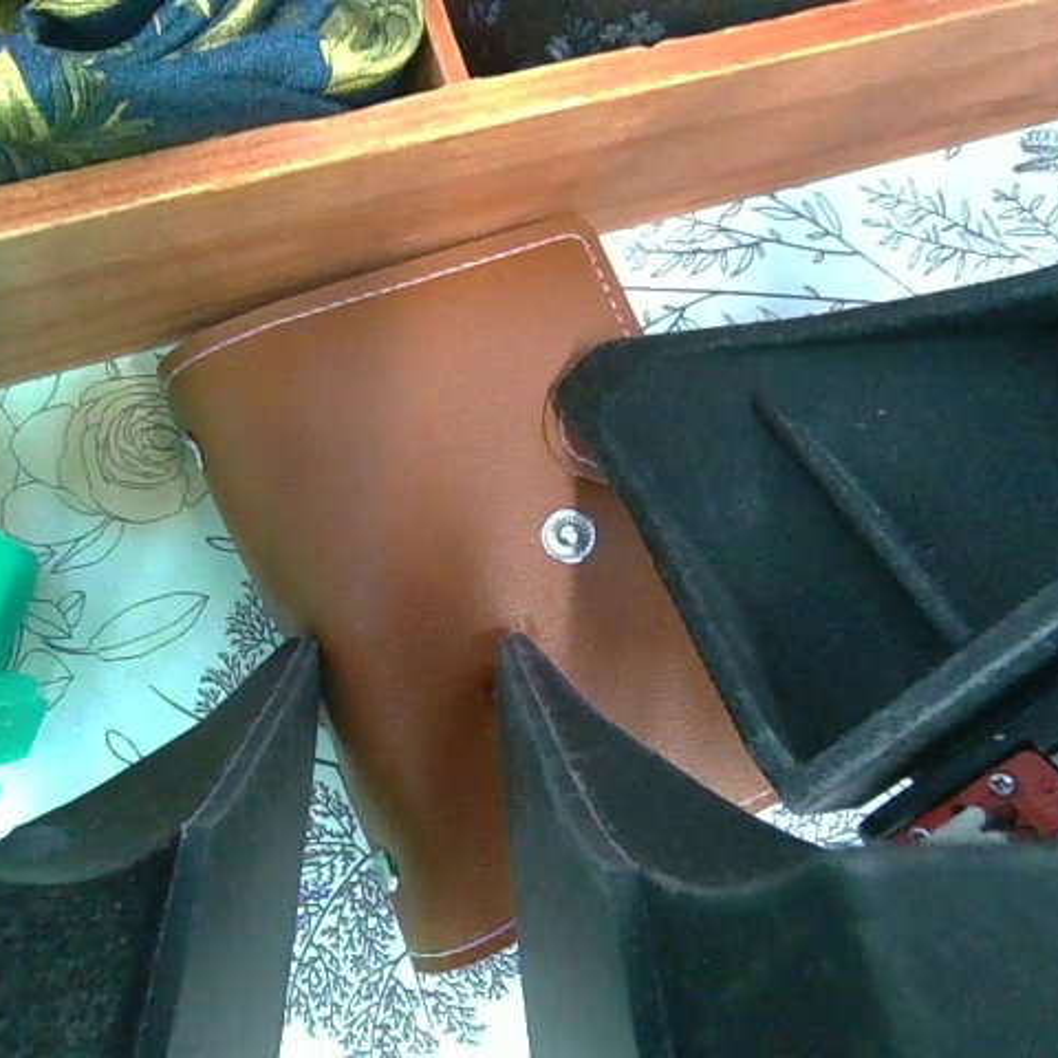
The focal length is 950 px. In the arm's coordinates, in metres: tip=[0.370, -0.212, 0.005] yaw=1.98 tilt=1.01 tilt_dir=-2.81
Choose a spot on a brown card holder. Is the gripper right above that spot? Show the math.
Brown card holder: pixel (397, 472)
Where the gripper would land: (408, 658)
Offset right in the image ≈ -0.002 m
Offset up in the image ≈ 0.030 m
Image right, in the arm's axes = (cos(yaw), sin(yaw)) = (cos(1.98), sin(1.98)) = (-0.398, 0.917)
Image up, in the arm's axes = (-sin(yaw), cos(yaw)) = (-0.917, -0.398)
Move = offset right · image right + offset up · image up = -0.002 · (-0.398, 0.917) + 0.030 · (-0.917, -0.398) = (-0.027, -0.014) m
New position = tip + move = (0.370, -0.212) + (-0.027, -0.014) = (0.343, -0.226) m
Length of the move = √((-0.027)² + (-0.014)²) = 0.030 m
Lined up (within 0.02 m)? 0.030 ≥ 0.02, so no
